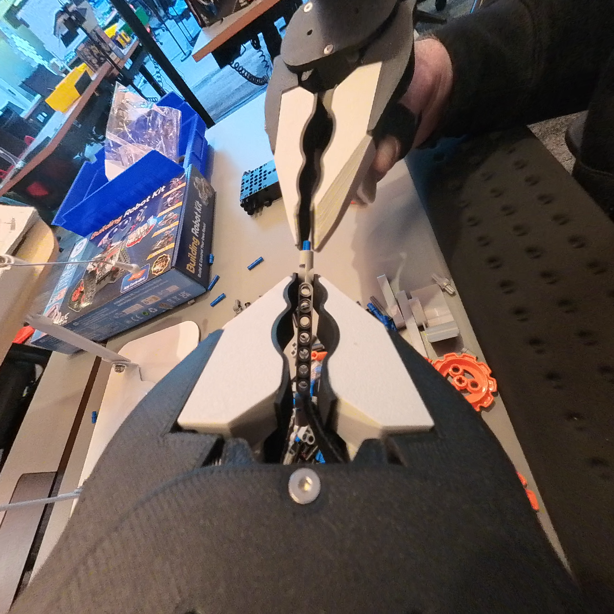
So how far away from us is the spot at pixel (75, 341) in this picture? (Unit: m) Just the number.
0.278

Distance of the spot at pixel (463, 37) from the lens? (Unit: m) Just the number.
0.187

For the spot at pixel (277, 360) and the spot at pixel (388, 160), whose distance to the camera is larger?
spot at pixel (388, 160)

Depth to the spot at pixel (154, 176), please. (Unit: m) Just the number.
0.439

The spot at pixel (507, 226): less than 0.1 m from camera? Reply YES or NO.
NO.

